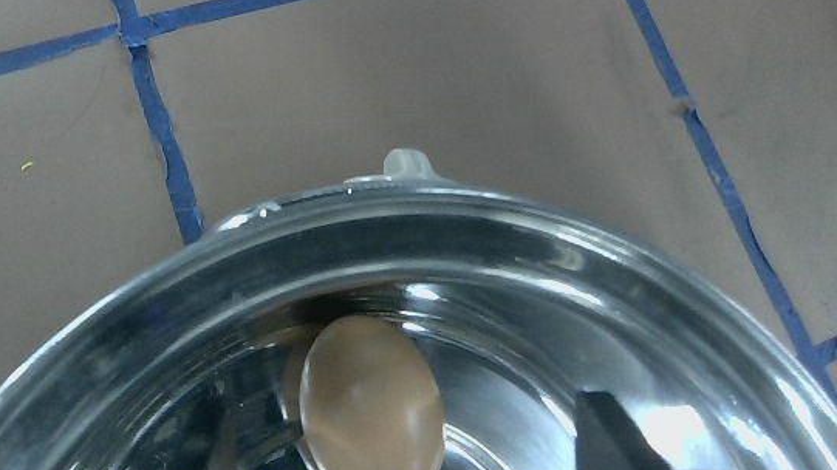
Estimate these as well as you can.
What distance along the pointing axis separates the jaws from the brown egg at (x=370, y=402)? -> I'd say 54 mm.
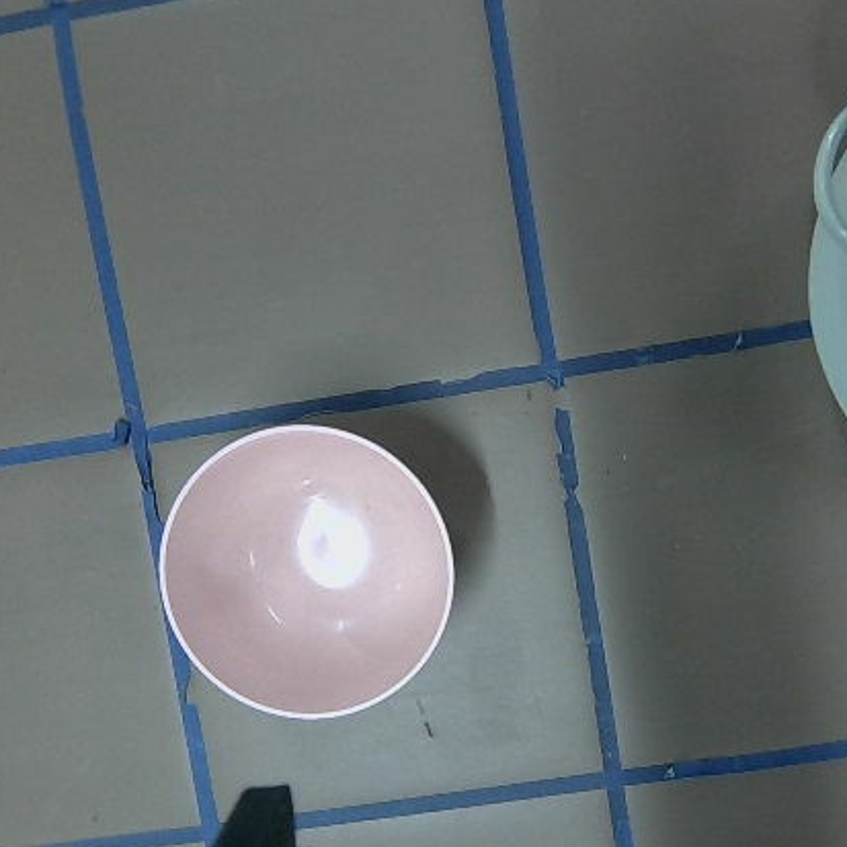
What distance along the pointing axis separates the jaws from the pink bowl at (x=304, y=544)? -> I'd say 376 mm.
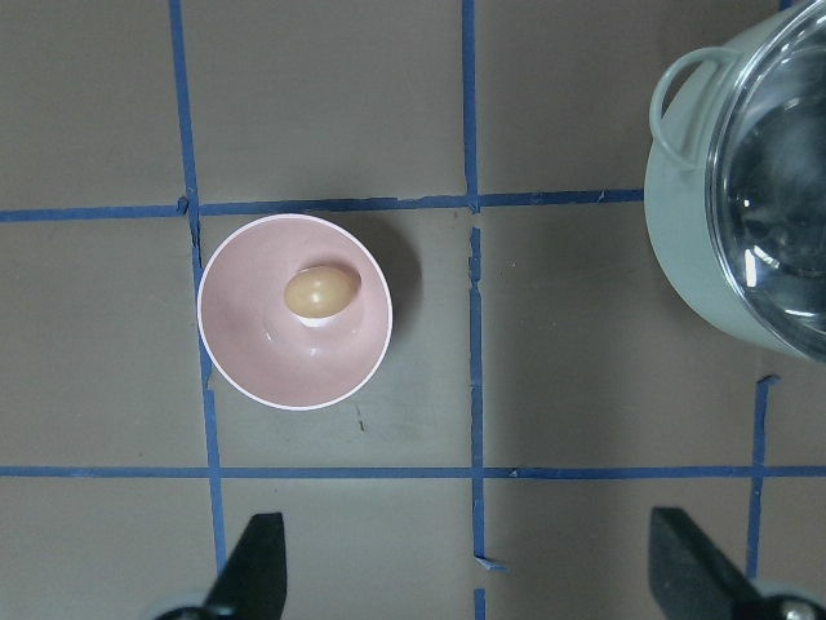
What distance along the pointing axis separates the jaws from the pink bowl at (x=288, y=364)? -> I'd say 340 mm.
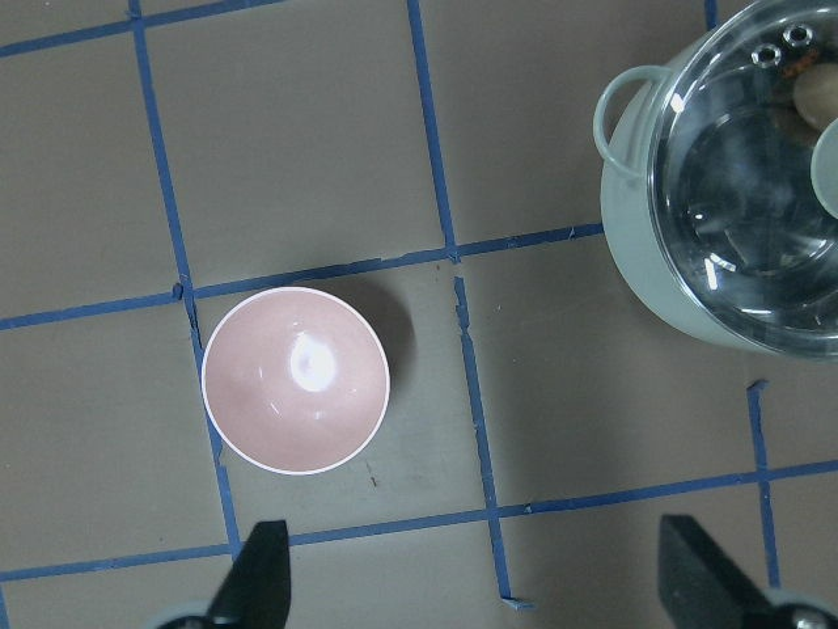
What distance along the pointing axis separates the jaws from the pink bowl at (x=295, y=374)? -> I'd say 375 mm.
